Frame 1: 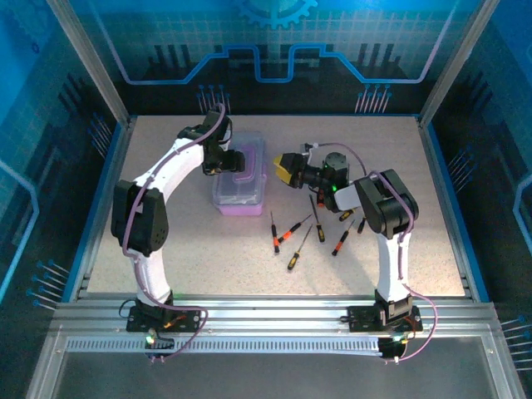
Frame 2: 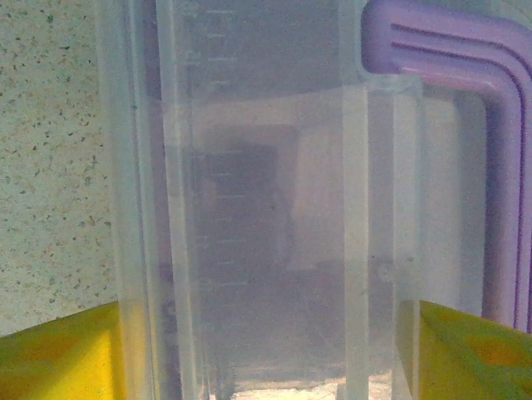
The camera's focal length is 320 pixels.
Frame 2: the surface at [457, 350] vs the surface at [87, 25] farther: The surface at [87, 25].
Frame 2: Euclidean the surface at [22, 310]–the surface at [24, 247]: 3.7 centimetres.
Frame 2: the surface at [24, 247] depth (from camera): 18.4 centimetres.
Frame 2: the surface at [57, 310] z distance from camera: 19.0 centimetres.
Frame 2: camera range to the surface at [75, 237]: 18.8 centimetres.
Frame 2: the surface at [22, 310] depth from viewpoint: 18.7 centimetres.
